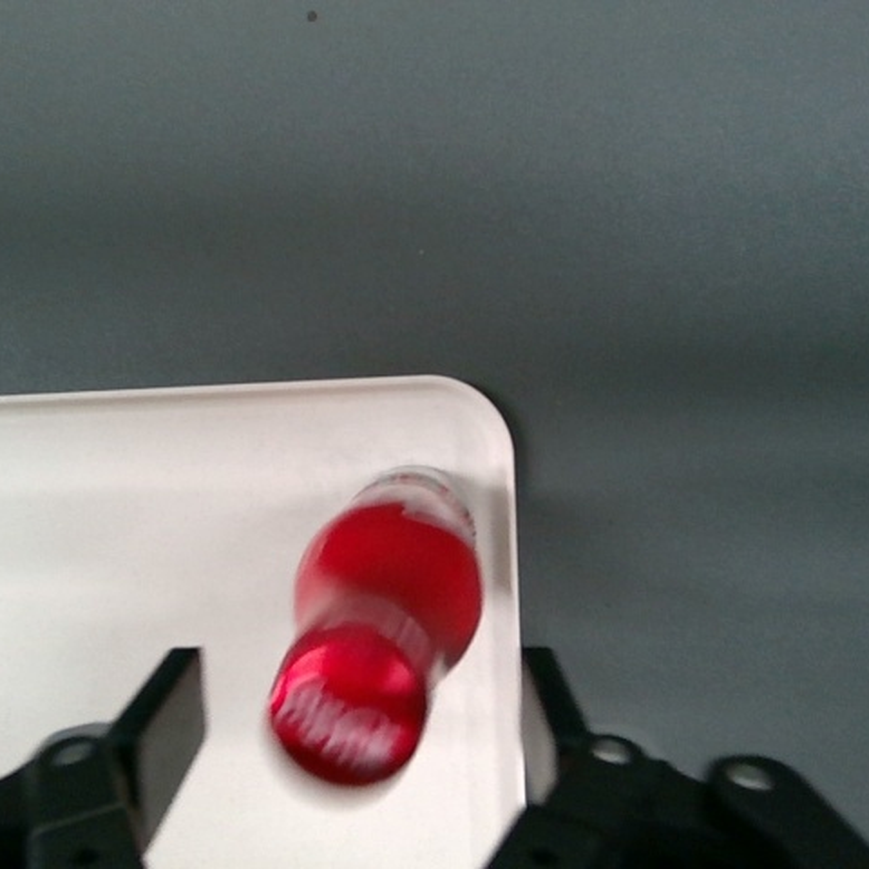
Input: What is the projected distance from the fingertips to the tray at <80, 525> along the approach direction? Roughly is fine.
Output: 15 cm.
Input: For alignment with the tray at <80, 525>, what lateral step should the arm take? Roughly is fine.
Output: Left: 13 cm.
